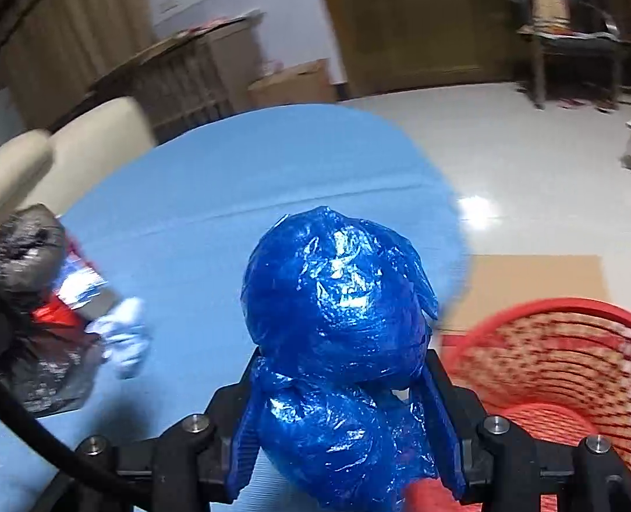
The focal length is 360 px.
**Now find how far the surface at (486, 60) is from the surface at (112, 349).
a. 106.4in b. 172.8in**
a. 106.4in

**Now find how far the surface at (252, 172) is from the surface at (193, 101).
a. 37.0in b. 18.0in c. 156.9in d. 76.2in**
d. 76.2in

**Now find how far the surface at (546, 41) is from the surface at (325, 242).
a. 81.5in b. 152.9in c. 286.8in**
a. 81.5in

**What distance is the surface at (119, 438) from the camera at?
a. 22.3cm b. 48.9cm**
a. 22.3cm

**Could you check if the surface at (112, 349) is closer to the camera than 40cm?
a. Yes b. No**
a. Yes

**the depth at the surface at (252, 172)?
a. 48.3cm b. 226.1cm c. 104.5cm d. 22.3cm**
a. 48.3cm

